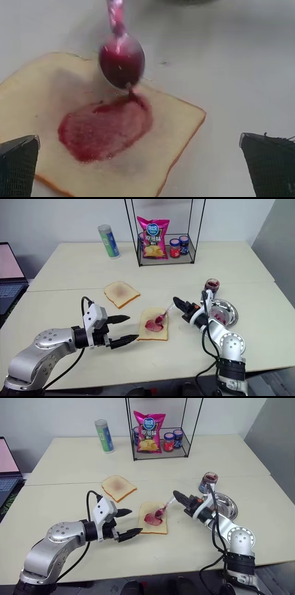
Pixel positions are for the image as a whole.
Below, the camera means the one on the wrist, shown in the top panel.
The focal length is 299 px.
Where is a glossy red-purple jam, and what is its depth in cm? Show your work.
Position in the image: (103, 129)
Endpoints: (63, 143), (152, 113)
Size in pixels = √((152 - 63)² + (143 - 113)²) = 94 px
Physical size ≈ 6.4 cm
Depth = focal length · physical size / size in pixels = 299 · 6.4 / 94 = 20.4 cm
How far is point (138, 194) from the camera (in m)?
0.170
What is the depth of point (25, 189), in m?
0.090
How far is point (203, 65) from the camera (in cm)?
25.7
